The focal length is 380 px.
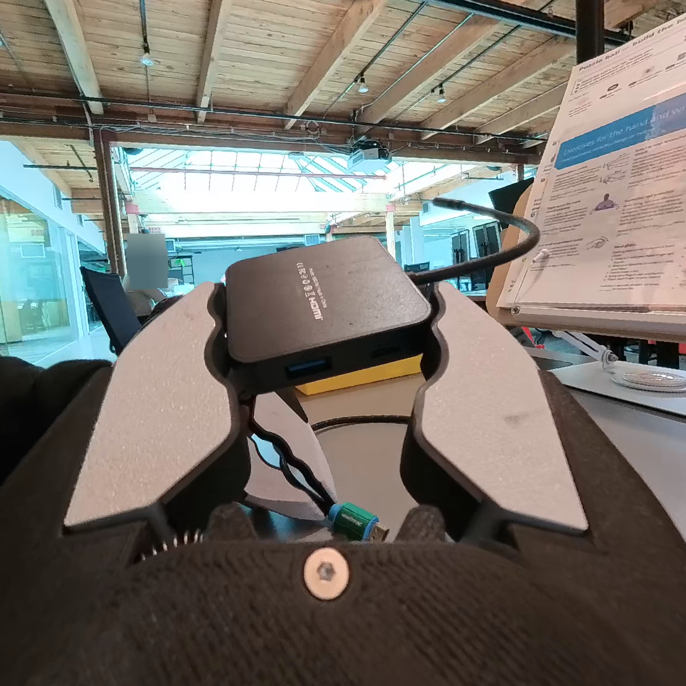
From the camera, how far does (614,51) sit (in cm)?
55.5

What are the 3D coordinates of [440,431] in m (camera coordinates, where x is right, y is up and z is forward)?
(0.019, -0.016, 0.077)

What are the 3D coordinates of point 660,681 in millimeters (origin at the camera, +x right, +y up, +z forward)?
(36, -38, 50)

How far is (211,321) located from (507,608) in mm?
85

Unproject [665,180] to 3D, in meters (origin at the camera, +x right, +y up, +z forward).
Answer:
(0.352, 0.181, 0.420)

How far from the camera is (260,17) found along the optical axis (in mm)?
3310

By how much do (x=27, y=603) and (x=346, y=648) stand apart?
0.04 meters

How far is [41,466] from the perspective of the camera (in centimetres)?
6.7

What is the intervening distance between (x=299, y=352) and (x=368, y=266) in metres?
0.04

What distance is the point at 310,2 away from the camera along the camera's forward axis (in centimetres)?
320.7

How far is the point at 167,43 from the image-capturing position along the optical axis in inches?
138.74

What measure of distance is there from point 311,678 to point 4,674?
0.04 meters

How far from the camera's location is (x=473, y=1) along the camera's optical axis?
9.415 ft

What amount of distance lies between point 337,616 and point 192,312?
0.267 feet

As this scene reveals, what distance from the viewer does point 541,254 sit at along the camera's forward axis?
0.52 metres

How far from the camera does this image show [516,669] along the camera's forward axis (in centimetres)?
4.7

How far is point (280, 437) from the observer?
0.27m

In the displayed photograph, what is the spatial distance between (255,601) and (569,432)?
0.207ft
